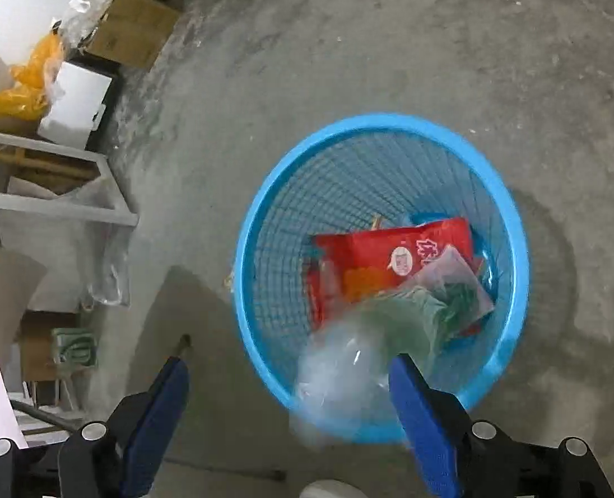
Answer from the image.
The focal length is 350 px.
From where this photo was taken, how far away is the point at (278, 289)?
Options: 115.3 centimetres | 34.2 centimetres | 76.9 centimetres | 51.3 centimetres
34.2 centimetres
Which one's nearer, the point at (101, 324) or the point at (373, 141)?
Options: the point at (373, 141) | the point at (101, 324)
the point at (373, 141)
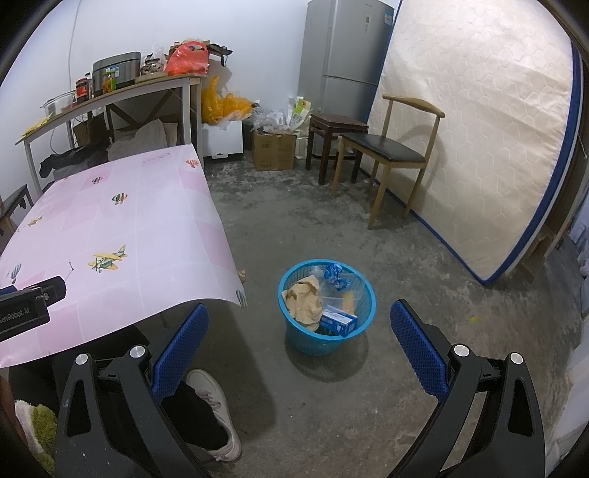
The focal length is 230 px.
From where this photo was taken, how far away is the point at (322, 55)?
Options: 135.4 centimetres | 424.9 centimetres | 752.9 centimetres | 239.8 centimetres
135.4 centimetres
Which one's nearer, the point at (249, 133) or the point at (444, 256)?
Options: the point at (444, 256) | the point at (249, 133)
the point at (444, 256)
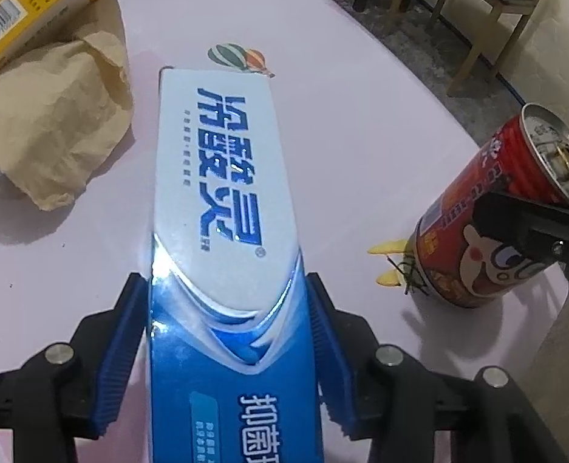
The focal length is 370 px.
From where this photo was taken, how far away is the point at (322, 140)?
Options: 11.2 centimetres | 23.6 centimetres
23.6 centimetres
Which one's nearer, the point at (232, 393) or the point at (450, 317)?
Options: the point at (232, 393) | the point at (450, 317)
the point at (232, 393)
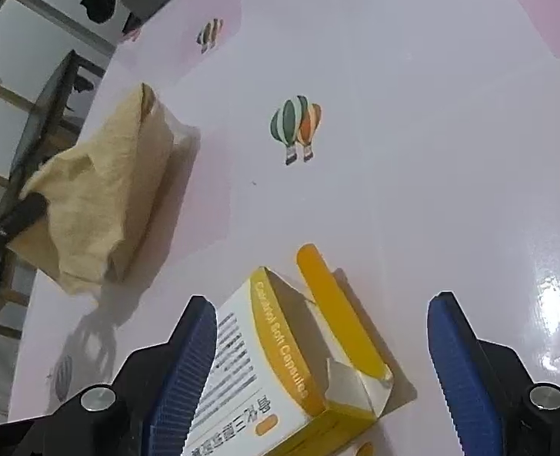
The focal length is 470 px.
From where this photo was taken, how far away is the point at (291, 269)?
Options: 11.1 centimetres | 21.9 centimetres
21.9 centimetres
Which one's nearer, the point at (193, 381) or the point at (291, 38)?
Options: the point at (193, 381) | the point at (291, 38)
the point at (193, 381)
